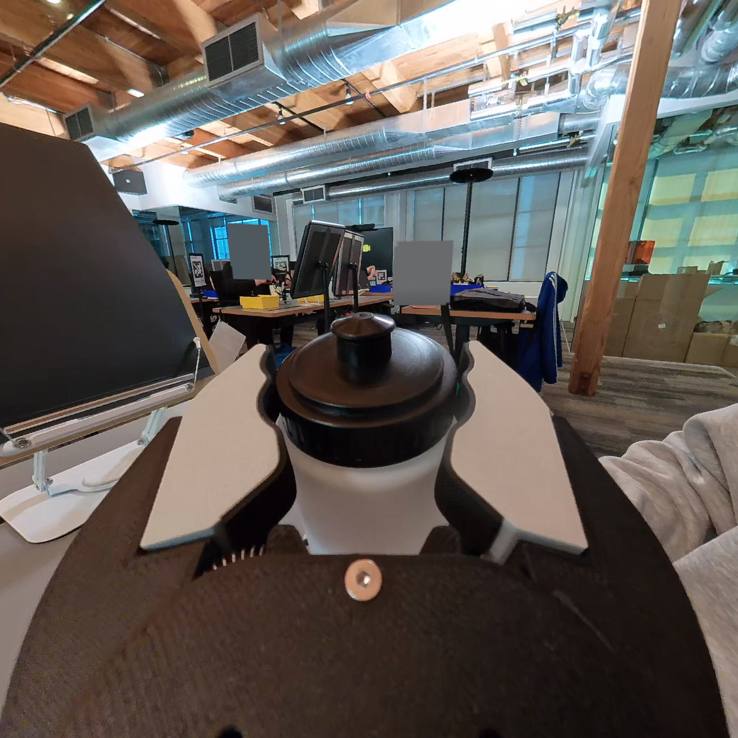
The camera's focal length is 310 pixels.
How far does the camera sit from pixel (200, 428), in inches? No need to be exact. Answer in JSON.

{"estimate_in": 3}

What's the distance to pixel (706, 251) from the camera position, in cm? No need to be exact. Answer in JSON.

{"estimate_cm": 423}

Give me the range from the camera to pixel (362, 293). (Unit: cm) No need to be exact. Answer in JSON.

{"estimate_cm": 451}

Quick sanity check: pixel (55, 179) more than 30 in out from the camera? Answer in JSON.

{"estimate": false}

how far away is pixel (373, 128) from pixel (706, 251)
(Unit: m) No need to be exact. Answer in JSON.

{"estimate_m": 4.92}

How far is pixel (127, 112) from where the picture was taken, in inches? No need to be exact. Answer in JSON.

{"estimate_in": 138}

